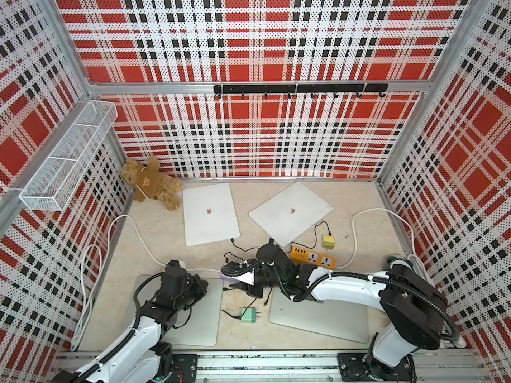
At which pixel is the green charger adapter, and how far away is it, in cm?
(250, 314), 82.7 cm
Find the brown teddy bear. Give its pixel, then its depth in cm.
(147, 181), 111.7 cm
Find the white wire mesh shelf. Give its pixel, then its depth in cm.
(57, 174), 72.5 cm
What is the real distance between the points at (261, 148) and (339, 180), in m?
0.42
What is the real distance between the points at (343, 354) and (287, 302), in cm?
21.3
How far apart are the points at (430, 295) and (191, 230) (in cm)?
79.3
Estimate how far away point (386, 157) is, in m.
1.18
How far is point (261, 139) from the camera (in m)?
1.13
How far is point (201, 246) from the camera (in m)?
1.01
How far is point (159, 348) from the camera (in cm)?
65.4
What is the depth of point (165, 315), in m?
0.62
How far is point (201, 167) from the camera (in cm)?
125.2
